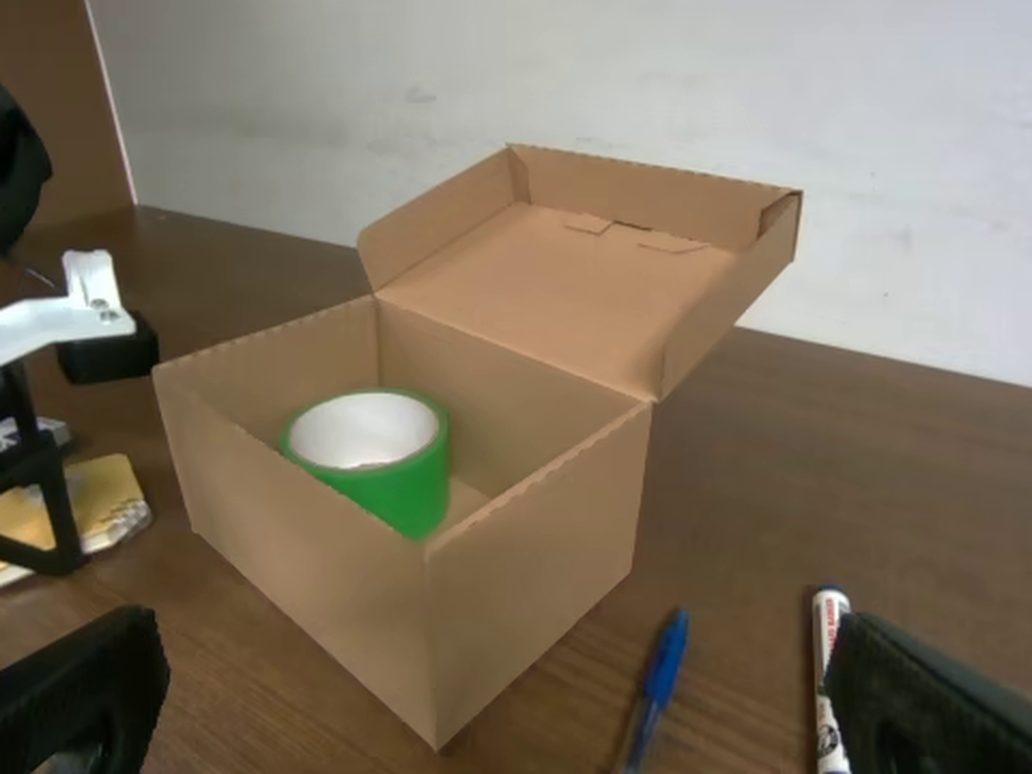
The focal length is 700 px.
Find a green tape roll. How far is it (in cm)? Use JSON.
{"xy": [364, 439], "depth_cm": 38.6}
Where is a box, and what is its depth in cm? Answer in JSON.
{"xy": [570, 269], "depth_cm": 40.3}
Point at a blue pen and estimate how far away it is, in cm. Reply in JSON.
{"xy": [661, 678], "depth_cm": 28.8}
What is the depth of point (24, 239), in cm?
85.3
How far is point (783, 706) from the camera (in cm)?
28.5
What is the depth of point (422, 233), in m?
0.44
